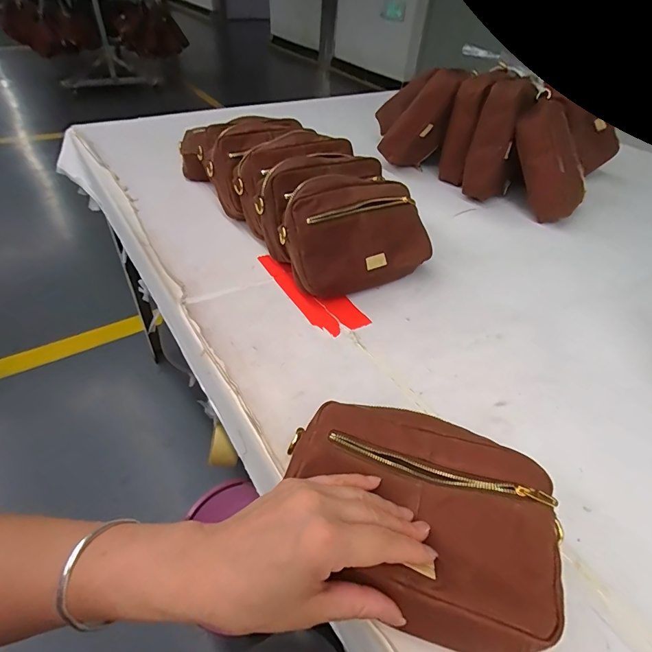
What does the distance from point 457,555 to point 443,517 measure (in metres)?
0.03

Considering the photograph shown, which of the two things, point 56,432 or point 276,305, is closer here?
point 276,305

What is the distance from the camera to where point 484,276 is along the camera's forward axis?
23.11 inches

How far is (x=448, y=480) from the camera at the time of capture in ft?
0.95

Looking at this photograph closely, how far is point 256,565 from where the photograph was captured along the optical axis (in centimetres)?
20.9

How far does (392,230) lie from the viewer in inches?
20.11

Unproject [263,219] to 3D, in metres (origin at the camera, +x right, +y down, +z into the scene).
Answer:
(-0.086, -0.147, 0.538)

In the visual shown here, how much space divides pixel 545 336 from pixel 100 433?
135.2 centimetres

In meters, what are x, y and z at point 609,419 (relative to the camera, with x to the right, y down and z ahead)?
(0.295, 0.097, 0.403)

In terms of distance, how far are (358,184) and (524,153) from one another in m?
0.40

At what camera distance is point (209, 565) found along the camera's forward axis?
214mm

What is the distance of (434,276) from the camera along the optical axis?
1.902 feet

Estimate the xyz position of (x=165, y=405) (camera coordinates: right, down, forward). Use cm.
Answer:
(-55.6, 27.5, 134.4)

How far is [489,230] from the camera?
0.70 m

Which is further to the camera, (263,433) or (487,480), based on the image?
(263,433)

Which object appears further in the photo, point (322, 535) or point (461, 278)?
point (461, 278)

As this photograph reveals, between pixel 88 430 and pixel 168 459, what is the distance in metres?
0.29

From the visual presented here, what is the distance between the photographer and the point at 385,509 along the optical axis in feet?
0.86

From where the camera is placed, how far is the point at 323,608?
220mm

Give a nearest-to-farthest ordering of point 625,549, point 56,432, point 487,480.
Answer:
point 487,480 → point 625,549 → point 56,432

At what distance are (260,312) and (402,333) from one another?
18.2 cm

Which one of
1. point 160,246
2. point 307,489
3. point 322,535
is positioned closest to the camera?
point 322,535

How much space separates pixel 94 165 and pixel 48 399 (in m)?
0.87
